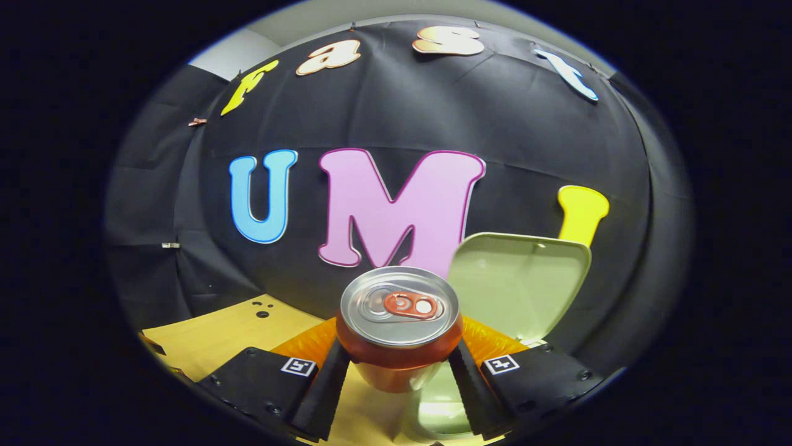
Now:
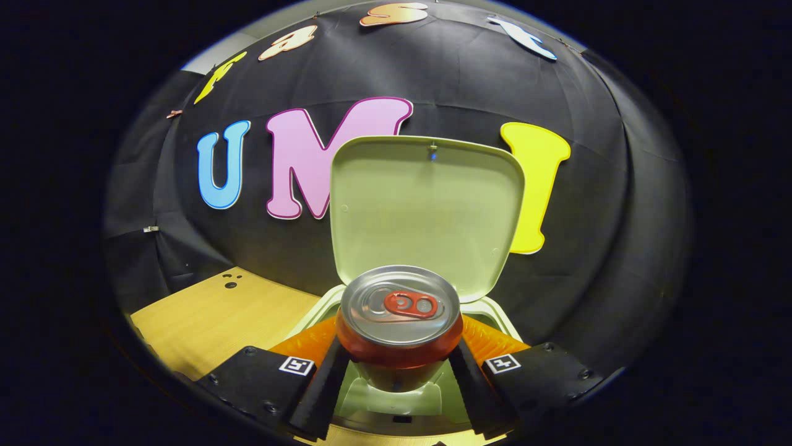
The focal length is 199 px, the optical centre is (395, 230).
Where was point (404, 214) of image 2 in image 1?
[503, 297]
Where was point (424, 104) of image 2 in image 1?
[493, 163]
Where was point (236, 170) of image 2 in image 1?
[280, 205]
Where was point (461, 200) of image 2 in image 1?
[545, 285]
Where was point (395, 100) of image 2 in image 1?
[467, 157]
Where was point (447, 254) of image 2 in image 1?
[524, 323]
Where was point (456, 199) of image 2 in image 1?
[542, 285]
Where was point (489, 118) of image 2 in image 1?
[549, 181]
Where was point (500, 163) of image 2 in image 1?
[576, 256]
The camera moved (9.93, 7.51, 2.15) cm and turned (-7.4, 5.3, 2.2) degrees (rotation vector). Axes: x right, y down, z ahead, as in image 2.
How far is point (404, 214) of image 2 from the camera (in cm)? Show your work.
In image 1: (503, 297)
Lens distortion: too large to triangulate
Estimated depth ≈ 19.1 cm
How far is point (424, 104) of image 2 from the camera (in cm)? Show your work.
In image 1: (493, 163)
Lens distortion: too large to triangulate
Estimated depth ≈ 30.0 cm
